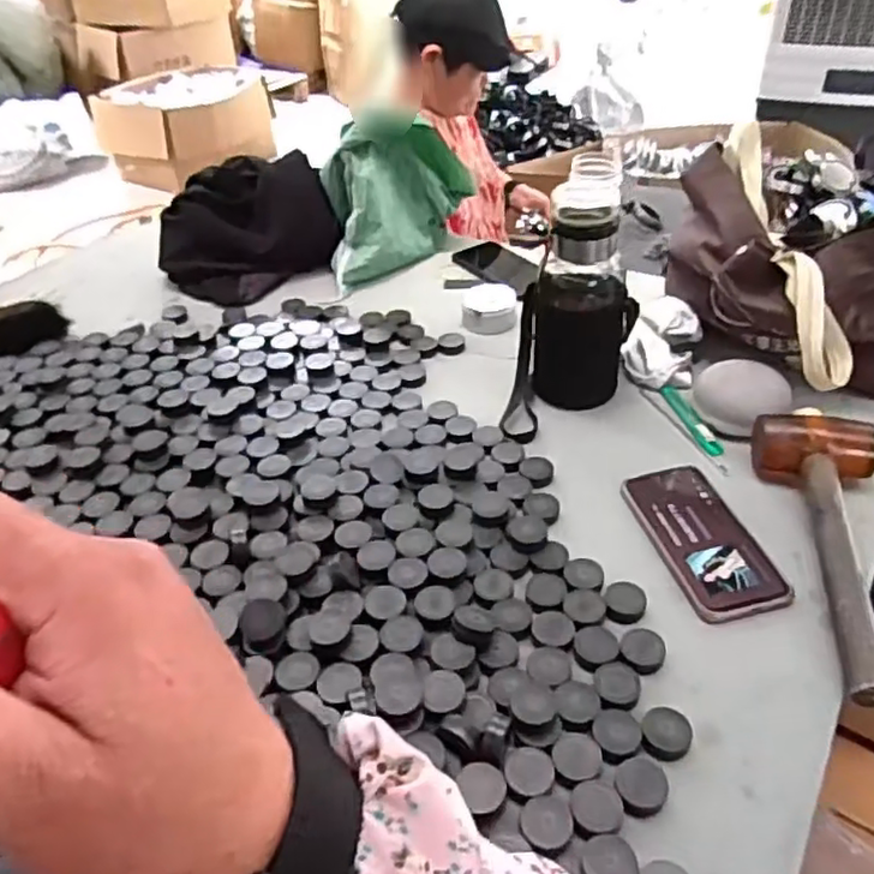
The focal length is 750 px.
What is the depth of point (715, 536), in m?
0.64
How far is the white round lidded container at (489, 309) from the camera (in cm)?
95.0
